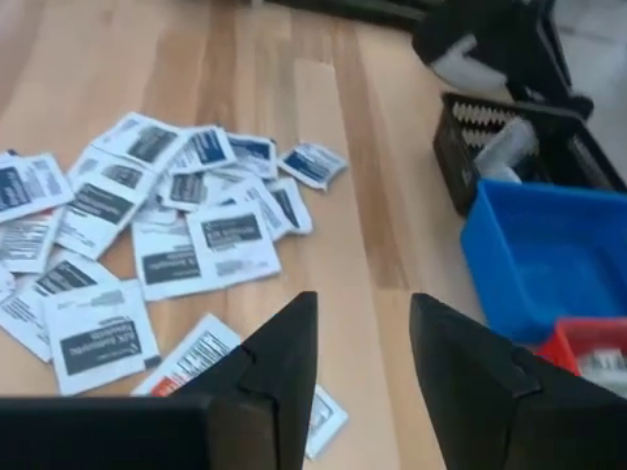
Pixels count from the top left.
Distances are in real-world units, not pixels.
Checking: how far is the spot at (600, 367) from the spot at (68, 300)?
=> about 0.330 m
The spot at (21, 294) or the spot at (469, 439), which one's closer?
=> the spot at (469, 439)
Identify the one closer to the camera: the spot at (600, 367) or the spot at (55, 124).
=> the spot at (600, 367)
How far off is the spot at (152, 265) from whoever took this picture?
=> about 0.267 m
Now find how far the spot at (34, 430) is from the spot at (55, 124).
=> about 0.338 m
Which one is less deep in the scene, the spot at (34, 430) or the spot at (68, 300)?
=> the spot at (34, 430)
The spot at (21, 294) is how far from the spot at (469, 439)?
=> about 0.251 m
